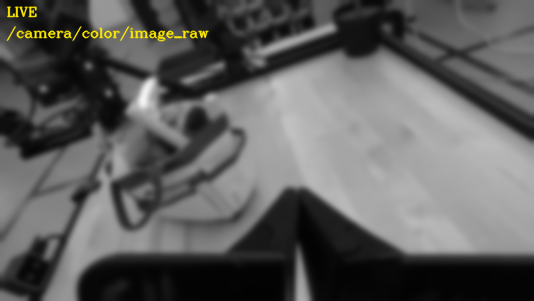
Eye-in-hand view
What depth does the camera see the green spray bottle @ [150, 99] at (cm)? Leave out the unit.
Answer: 37.5
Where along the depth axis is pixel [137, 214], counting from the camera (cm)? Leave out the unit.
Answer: 46.3
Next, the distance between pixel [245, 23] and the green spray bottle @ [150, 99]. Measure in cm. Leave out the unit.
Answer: 213.0
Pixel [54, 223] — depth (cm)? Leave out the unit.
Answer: 192.2
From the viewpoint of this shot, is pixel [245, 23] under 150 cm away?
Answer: no
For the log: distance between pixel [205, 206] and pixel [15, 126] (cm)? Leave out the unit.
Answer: 68.2
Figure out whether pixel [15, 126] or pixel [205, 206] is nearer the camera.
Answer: pixel [205, 206]
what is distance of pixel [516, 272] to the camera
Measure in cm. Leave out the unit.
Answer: 3.4
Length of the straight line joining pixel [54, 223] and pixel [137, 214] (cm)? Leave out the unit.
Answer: 200.4
